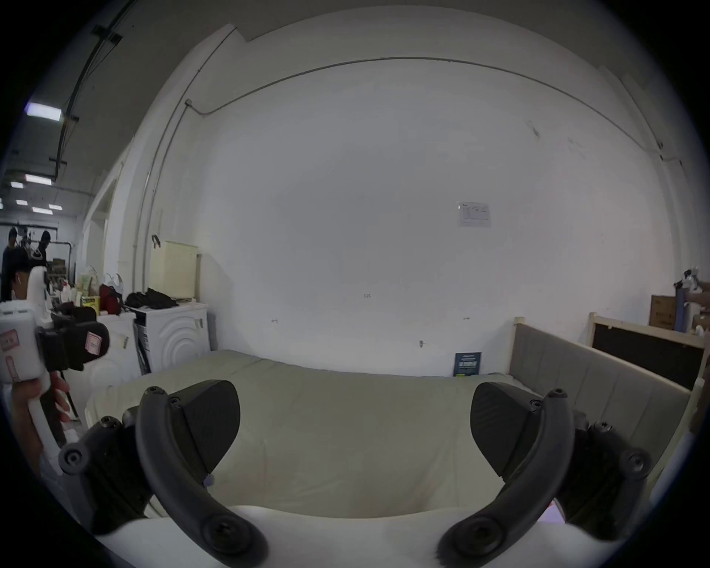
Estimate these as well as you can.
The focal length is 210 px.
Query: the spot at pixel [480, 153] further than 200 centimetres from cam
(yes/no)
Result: No.
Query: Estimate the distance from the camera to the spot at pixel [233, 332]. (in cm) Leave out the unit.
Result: 147
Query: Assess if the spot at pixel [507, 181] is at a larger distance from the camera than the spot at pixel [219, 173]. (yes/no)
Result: No.
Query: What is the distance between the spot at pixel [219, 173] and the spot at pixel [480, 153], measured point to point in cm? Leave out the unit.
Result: 220
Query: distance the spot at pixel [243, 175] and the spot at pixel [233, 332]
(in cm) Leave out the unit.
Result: 131
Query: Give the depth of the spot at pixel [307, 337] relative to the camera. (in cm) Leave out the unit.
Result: 133
